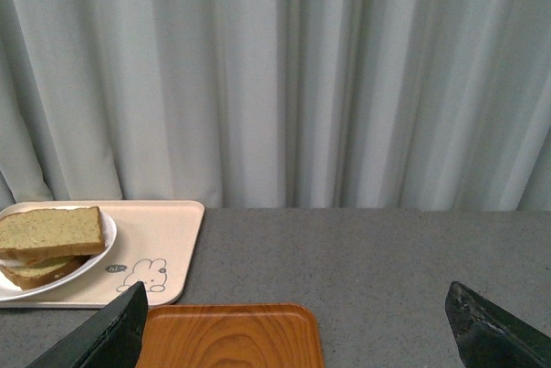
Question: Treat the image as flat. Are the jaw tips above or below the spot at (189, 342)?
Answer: above

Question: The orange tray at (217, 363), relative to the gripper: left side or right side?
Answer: left

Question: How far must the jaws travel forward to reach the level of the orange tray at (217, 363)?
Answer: about 18.7 centimeters

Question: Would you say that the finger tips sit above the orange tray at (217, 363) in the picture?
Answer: yes

